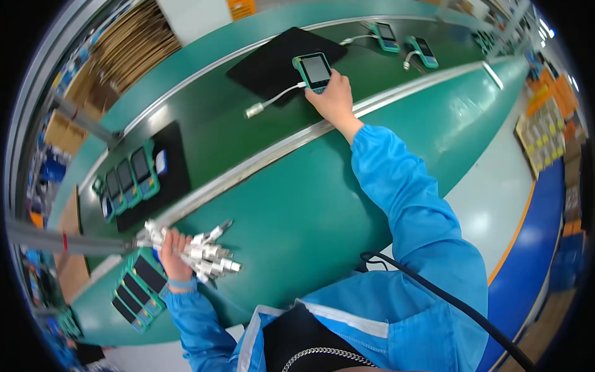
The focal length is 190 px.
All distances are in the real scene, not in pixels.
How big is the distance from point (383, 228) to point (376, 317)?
239mm

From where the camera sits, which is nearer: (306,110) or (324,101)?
(324,101)

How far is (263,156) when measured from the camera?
1.445ft

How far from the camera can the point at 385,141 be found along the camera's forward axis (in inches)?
13.86

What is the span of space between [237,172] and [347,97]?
30.6 centimetres

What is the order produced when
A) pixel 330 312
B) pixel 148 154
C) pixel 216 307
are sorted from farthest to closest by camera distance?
1. pixel 148 154
2. pixel 216 307
3. pixel 330 312

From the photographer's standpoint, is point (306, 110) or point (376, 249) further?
point (306, 110)

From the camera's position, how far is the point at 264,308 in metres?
0.310

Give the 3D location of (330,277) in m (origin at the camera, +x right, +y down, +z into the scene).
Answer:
(0.071, 0.198, 0.380)

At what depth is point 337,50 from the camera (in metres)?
0.540

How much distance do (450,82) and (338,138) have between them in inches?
21.91

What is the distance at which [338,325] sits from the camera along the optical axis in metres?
0.188

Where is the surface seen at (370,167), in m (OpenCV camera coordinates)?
(0.142, -0.036, 0.359)

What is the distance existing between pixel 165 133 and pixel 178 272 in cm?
41.1

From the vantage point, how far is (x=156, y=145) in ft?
1.520

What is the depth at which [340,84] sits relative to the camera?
0.388m

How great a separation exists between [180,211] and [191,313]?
25.0 cm

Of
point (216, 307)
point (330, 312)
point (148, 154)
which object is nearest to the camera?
point (330, 312)

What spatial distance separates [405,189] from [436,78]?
0.529 metres

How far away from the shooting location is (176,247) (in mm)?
345

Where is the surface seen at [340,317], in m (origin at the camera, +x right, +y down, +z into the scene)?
(0.053, 0.162, 0.192)

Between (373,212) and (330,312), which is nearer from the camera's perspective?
(330,312)

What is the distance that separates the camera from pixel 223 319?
34.7 centimetres
